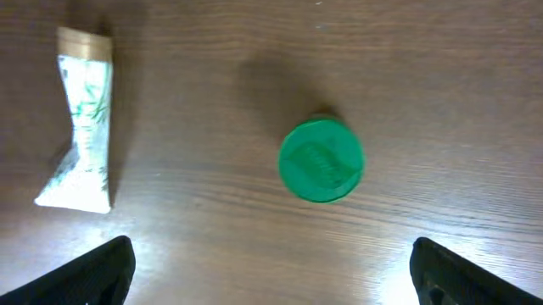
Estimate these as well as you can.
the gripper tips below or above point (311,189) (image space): below
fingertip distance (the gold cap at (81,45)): 29cm
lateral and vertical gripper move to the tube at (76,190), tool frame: 22cm to the left, 10cm down
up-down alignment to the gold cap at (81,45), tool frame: 6cm up
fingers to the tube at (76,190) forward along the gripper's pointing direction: 19cm
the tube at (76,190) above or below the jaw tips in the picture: above
